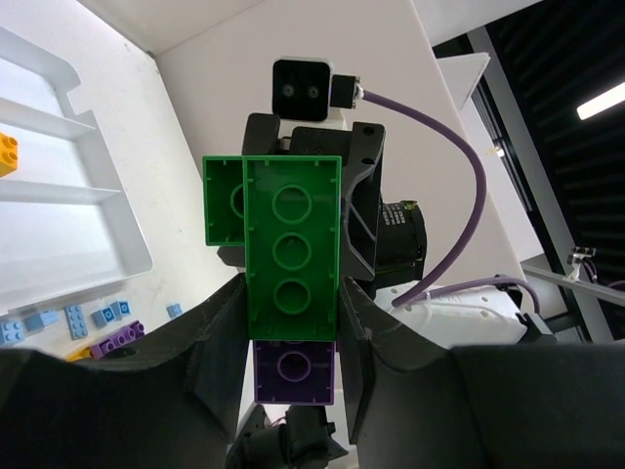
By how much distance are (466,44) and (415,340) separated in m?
4.247

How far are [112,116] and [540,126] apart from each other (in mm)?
3911

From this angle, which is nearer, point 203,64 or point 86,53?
point 86,53

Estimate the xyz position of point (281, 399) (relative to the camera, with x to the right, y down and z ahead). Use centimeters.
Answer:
(-1.3, 6.2, 14.9)

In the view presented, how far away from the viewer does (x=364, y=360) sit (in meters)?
0.076

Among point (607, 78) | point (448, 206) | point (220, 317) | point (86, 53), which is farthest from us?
point (607, 78)

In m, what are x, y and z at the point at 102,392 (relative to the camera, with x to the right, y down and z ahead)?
(-0.026, 0.019, 0.046)

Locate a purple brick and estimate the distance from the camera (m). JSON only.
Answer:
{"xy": [293, 371], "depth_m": 0.148}

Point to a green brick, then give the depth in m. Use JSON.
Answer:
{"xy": [291, 249], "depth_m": 0.136}

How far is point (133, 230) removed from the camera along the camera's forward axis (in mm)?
446

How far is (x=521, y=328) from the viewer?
0.379 metres

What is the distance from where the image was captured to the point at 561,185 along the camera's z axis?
3.554 metres

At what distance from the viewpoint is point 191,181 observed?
74.5cm

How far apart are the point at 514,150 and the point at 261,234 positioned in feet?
13.298

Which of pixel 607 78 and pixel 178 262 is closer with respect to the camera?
pixel 178 262

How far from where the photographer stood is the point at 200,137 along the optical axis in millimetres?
838

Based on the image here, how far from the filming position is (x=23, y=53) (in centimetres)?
39.4

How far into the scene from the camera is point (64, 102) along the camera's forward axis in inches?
17.58

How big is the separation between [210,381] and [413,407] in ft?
0.161
